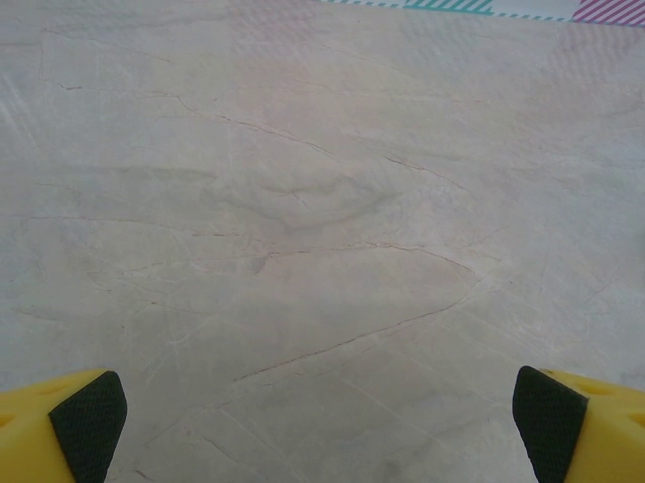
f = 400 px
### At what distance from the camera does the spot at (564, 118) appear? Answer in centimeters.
It's about 27 cm away.

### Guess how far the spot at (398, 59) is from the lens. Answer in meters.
It's 0.30 m away.

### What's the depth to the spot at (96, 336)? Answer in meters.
Maybe 0.15 m.

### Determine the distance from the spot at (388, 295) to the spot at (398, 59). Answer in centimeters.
Around 21 cm, point to point.

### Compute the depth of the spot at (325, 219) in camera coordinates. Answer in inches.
Estimated at 8 in.

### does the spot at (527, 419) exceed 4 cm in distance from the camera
Yes

